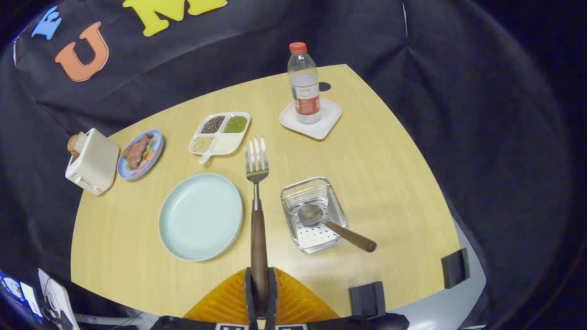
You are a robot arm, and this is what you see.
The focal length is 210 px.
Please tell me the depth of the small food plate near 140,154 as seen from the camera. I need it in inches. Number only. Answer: 20.5
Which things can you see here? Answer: I can see a toaster, a plate of food, a divided dish, an empty pale plate, a fork, a bottle on a white dish, and a metal basket with a dark-handled utensil in it.
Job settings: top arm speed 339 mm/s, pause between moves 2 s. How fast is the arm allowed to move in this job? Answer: 339 mm/s
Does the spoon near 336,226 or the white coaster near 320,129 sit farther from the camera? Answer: white coaster
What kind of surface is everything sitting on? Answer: A light wooden table
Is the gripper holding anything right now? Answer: Yes, it is holding a fork with a dark handle.
